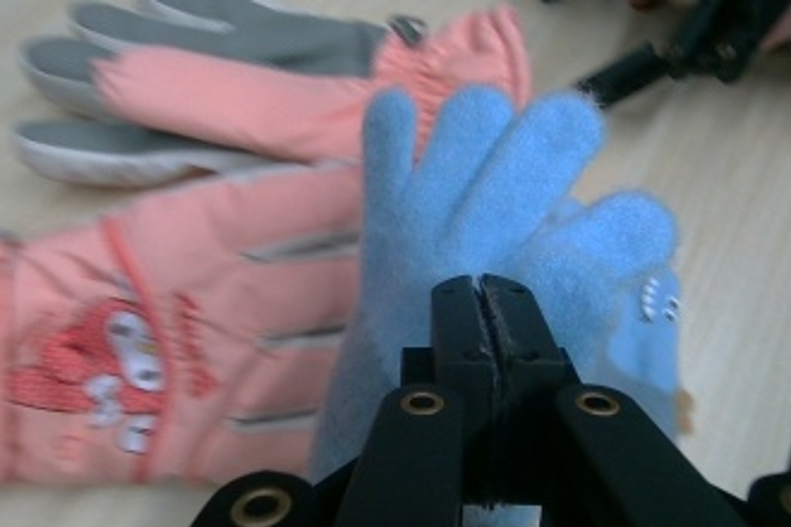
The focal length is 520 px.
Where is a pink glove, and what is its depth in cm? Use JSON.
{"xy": [133, 343], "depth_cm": 16.2}
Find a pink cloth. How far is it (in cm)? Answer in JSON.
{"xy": [281, 113], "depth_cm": 19.5}
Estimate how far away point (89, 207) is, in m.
0.218
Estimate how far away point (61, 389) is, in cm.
15.9
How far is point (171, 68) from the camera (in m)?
0.187
